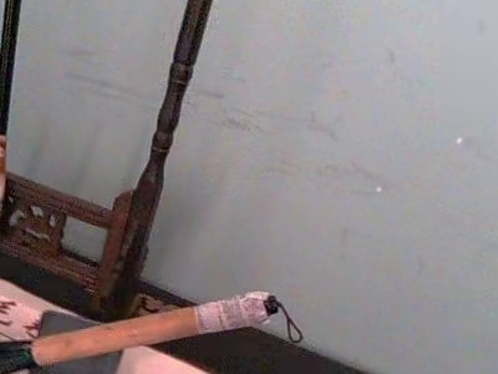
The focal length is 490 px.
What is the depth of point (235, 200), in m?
0.41
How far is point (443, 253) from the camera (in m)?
0.38
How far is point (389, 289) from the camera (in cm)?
40.4
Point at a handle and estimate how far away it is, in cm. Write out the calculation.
Position in the image: (247, 309)
Edges: (34, 355), (270, 304)
Span in the image = √((270 - 34)² + (355 - 304)²) = 241 px
True span ≈ 11.3 cm
Distance from the camera = focal length · true span / span in the image = 490 · 11.3 / 241 = 23.0 cm
